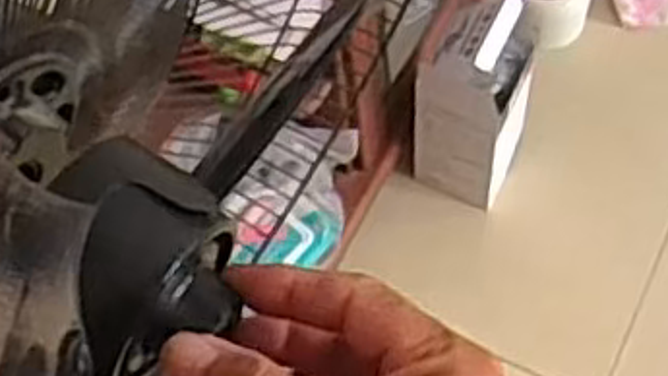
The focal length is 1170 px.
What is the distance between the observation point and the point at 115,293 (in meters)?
0.364

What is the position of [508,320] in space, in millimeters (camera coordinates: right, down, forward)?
(231, 176, 1548)

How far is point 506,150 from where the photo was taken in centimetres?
149.2

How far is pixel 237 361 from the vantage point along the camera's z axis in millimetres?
363

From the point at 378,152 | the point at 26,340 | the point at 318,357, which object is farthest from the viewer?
the point at 378,152

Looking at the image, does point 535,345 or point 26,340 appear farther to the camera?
point 535,345

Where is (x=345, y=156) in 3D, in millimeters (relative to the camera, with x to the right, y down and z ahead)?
(14, -38, 1394)

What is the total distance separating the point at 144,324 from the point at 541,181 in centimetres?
132.3

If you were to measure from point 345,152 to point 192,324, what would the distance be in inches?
40.27

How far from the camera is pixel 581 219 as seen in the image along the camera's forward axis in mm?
1594

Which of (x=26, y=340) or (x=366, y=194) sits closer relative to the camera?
(x=26, y=340)

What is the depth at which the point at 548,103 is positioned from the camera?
1.669 m

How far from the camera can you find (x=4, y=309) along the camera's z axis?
31.9 cm

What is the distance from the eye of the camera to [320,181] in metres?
1.383

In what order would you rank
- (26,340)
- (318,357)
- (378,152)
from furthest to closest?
(378,152)
(318,357)
(26,340)

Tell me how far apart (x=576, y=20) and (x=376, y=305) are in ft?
4.206

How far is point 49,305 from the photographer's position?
0.343m

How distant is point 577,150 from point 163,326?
1.330m

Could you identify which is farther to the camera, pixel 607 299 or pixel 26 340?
pixel 607 299

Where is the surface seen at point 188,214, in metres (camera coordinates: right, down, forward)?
(-0.045, 0.008, 0.374)

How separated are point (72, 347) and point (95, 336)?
0.036 ft

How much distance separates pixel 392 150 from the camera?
1.476 metres

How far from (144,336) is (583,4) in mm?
1297
